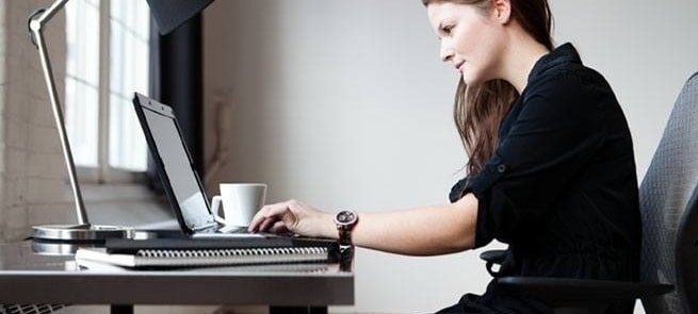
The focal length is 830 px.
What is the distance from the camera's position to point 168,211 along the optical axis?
10.5 ft

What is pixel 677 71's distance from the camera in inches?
139

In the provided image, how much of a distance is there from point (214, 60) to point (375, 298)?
4.15 ft

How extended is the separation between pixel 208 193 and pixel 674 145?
8.20 ft

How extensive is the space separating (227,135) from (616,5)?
1777mm

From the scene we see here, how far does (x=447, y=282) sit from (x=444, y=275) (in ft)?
0.11

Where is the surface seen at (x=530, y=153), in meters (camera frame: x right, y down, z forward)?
(0.27, 0.00, 1.23)

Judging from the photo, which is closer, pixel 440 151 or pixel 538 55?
pixel 538 55

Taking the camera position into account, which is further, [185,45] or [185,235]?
[185,45]

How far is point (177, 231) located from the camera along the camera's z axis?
1579 mm

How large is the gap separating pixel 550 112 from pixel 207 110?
2565 mm

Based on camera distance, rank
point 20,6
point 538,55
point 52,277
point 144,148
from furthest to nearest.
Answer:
point 144,148
point 20,6
point 538,55
point 52,277

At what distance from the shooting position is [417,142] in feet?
11.8

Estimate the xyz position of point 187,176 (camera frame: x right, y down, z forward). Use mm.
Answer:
(-327, 39, 1674)

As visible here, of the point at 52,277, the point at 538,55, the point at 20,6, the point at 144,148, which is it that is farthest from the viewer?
the point at 144,148

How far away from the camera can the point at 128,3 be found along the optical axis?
316cm

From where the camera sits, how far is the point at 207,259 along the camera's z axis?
0.93 metres

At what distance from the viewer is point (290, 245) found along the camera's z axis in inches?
39.9

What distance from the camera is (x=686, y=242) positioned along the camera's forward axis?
47.9 inches

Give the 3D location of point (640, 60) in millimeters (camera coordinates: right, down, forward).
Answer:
(1248, -414, 3539)

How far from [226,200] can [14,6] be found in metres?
0.59

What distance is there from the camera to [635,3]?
3.54 m

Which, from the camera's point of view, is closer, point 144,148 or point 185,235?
point 185,235
